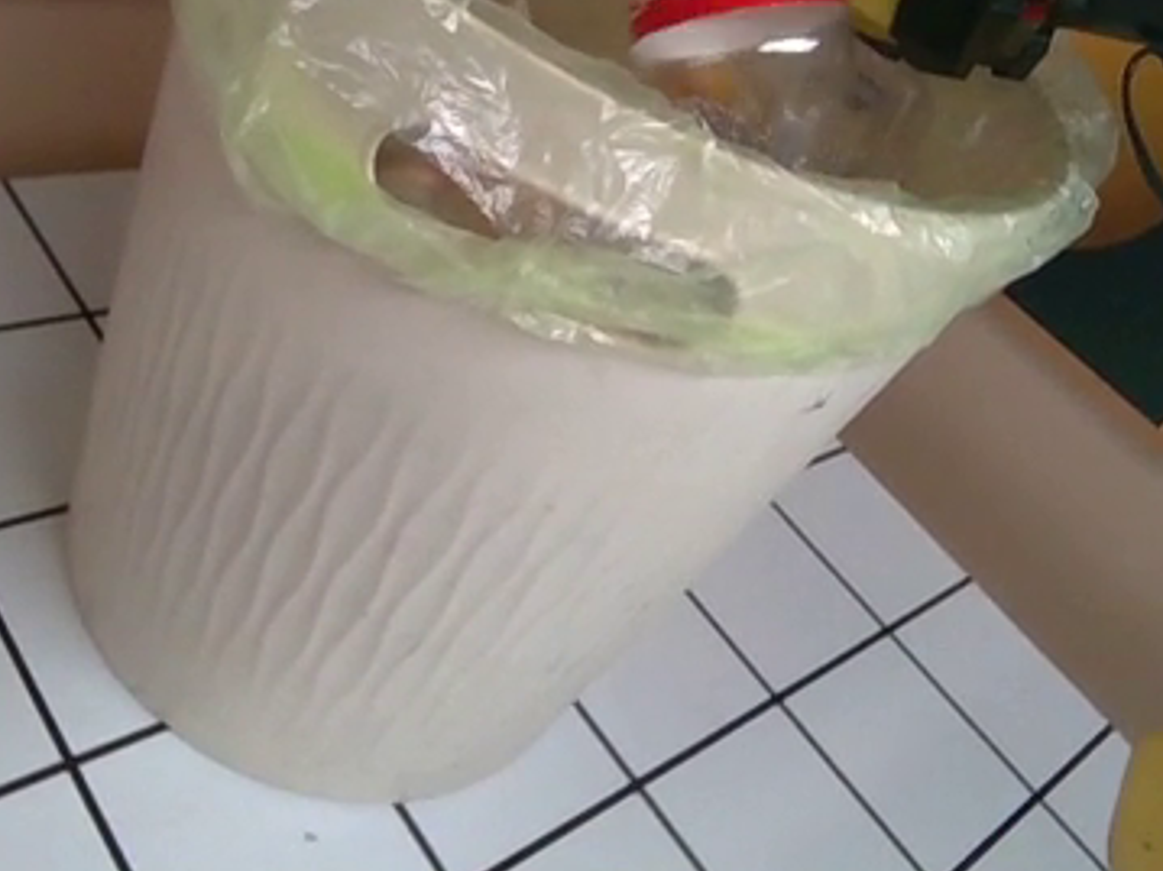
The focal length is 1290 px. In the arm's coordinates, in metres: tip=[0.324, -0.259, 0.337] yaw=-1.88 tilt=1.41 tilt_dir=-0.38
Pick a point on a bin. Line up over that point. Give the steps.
Bin: pixel (374, 513)
Going straight down, the gripper lands: below the image
Gap right in the image ≈ 0.035 m
Gap up in the image ≈ 0.179 m
Image right, in the arm's axes = (cos(yaw), sin(yaw)) = (cos(-1.88), sin(-1.88)) = (-0.304, -0.953)
Image up, in the arm's axes = (-sin(yaw), cos(yaw)) = (0.953, -0.304)
Move = gap right * image right + gap up * image up = 0.035 * (-0.304, -0.953) + 0.179 * (0.953, -0.304) = (0.160, -0.088) m
New position = tip + move = (0.324, -0.259) + (0.160, -0.088) = (0.484, -0.347) m
Distance to move = sqrt(0.160^2 + (-0.088)^2) = 0.183 m
Lined up before the move (within 0.02 m)? 0.183 >= 0.02, so no
